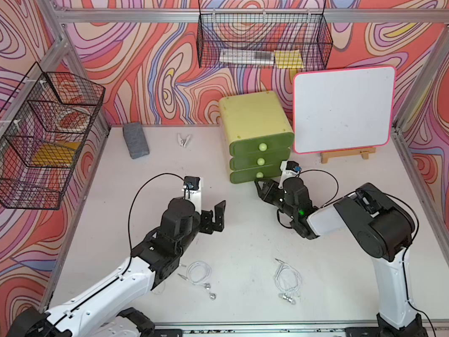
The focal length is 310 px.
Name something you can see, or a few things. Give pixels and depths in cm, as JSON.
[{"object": "top green drawer", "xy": [265, 143], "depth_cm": 90.5}, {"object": "yellow green drawer cabinet", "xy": [256, 125], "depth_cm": 93.0}, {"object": "pink framed whiteboard", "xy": [341, 112], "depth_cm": 103.4}, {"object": "grey sponge block", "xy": [138, 146], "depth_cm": 114.1}, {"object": "wooden easel stand", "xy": [365, 153], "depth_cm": 108.6}, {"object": "white clip", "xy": [182, 142], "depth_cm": 114.3}]
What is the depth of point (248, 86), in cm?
112.9
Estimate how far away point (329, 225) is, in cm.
71.0
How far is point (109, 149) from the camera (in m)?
1.184
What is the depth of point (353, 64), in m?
1.055
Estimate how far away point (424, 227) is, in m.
0.970
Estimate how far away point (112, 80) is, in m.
1.096
